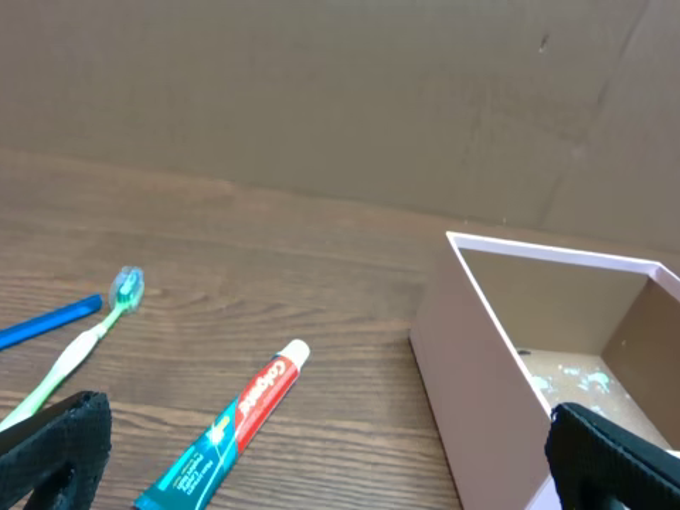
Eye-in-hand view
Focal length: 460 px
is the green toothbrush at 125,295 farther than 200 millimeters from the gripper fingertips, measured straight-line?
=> Yes.
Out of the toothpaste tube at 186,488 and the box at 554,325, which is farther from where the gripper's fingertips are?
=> The box.
